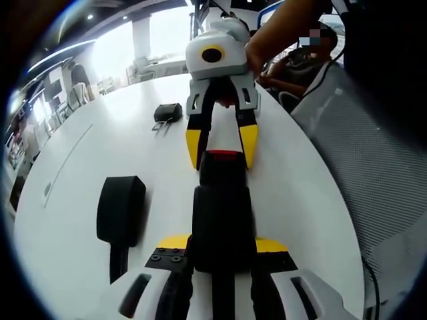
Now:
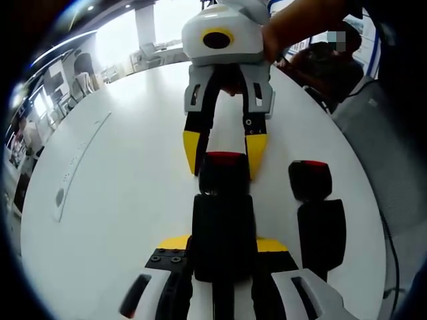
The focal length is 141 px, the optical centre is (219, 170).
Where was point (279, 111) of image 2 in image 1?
[225, 111]
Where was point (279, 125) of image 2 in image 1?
[219, 122]
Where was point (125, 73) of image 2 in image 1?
[121, 85]
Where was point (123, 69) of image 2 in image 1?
[119, 81]
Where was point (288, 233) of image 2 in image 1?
[191, 217]
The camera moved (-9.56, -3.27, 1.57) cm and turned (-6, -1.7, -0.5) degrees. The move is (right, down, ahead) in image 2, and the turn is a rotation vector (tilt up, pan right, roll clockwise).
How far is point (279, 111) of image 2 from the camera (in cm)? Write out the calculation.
Same point in image 1: (225, 111)
Lens distortion: too large to triangulate
Depth by eye ~ 24.0 cm
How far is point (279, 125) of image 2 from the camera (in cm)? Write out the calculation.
Same point in image 1: (219, 122)
Lens distortion: too large to triangulate
Depth by eye ~ 21.7 cm
